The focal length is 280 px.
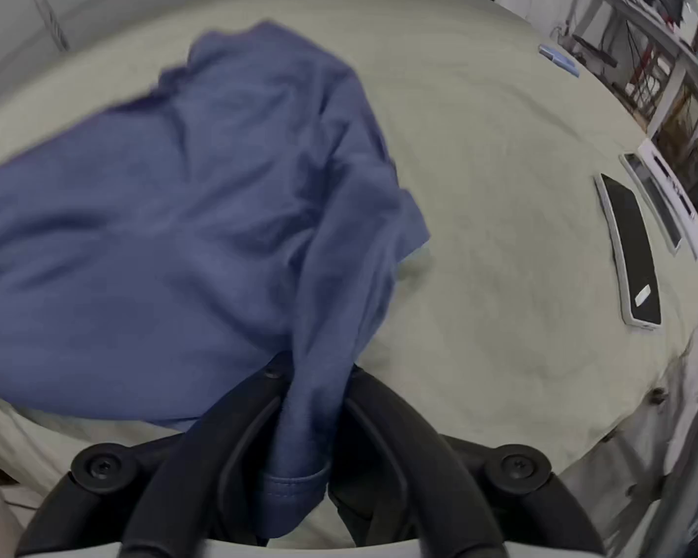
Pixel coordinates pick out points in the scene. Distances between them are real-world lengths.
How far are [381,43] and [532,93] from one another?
19.6cm

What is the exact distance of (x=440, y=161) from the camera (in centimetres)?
19.8

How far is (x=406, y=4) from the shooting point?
31.7cm

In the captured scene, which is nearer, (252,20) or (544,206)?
(544,206)

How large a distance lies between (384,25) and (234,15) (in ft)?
0.786

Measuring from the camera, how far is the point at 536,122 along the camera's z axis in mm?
225

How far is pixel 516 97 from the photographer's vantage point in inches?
9.26

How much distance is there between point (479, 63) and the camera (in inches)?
9.95

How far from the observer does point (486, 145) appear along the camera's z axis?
208 millimetres

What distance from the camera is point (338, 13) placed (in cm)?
27.7

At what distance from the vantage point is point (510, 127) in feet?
0.714

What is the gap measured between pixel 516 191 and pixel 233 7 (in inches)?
20.58

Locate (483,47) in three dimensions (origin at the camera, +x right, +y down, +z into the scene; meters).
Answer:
(0.208, -0.314, 0.275)

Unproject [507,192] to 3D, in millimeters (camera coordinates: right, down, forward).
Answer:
(132, -65, 200)

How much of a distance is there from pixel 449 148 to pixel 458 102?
6.6cm

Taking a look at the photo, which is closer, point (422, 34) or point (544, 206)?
point (544, 206)

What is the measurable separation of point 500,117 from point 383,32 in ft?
0.623

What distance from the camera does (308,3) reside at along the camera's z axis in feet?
0.965

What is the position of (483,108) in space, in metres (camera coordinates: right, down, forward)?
(0.137, -0.158, 0.219)

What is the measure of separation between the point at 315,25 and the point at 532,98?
0.946 feet

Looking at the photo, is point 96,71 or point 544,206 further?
point 96,71
